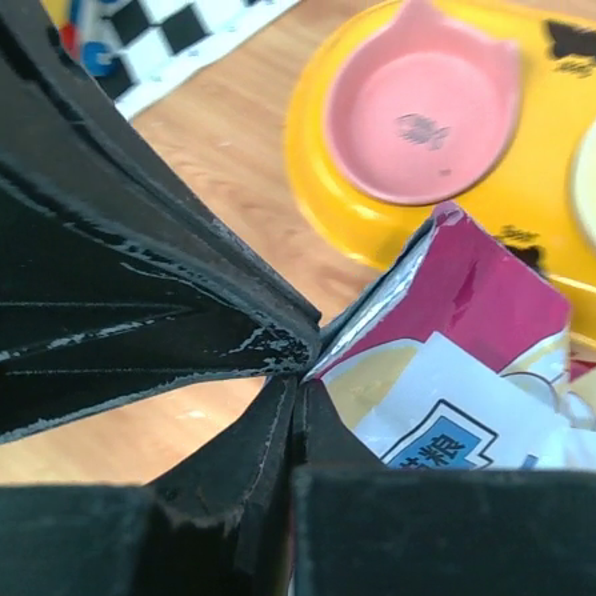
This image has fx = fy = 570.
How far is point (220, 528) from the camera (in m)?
0.050
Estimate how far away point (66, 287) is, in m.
0.102
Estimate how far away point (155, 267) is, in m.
0.102
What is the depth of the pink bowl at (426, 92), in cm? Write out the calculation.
Real size ≈ 12.7 cm
Edges: (341, 69), (504, 148)
Size in the image = √((504 − 341)² + (148 − 69)²) = 181 px
Distance from the camera = focal length × real size / size in the image = 570 × 12.7 / 181 = 40.0 cm
